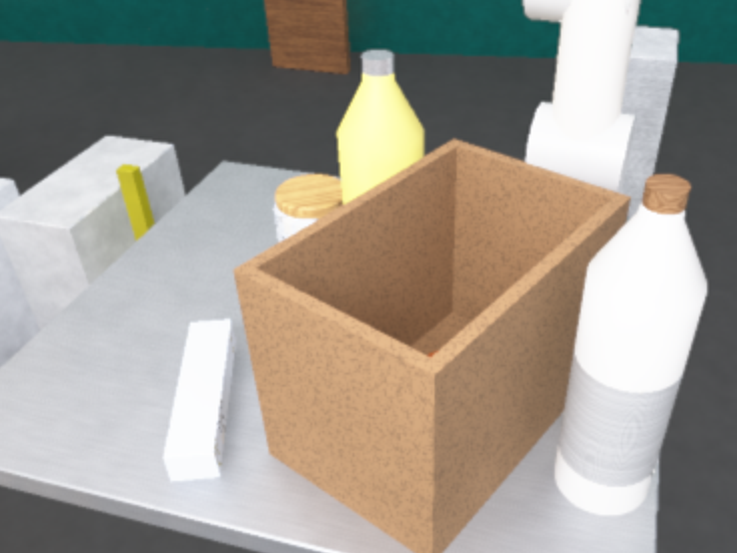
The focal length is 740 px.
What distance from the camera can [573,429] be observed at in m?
0.61

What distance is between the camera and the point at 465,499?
0.61m

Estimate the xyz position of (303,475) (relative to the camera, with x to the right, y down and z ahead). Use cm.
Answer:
(-6.1, 18.9, 69.4)

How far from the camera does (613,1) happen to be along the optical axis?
69.7 centimetres

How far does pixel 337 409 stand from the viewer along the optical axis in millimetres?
591

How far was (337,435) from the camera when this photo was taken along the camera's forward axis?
24.08 inches

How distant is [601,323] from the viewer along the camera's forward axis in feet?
1.75

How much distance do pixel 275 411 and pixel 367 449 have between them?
0.377 ft

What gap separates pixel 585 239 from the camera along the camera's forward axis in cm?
61.0

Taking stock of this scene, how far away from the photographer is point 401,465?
1.858 ft

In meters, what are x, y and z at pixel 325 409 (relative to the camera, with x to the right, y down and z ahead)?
(-0.035, 0.110, 0.604)

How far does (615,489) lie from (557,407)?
0.399ft

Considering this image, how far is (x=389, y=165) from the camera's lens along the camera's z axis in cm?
73.7

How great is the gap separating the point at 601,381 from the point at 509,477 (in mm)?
169

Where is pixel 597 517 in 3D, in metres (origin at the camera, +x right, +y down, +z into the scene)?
(0.206, 0.217, 0.637)

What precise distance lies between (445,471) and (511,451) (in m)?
0.13
